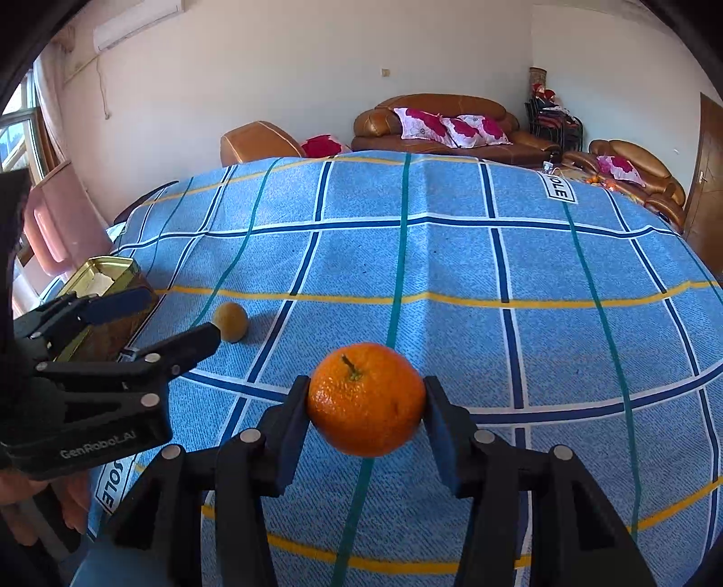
Which border of the frame, right or left, lies nearest the small pale fruit @ 229,316? left
If a point cloud filter discards everything beyond a cutoff distance, which of the small pale fruit @ 229,316 or the large orange @ 365,404 could survive while the other is cut? the large orange
Suppose someone exchanges the positions of the large orange @ 365,404 and the small pale fruit @ 229,316; where would the large orange @ 365,404 sit relative to the small pale fruit @ 229,316 in the photo, left or right? left
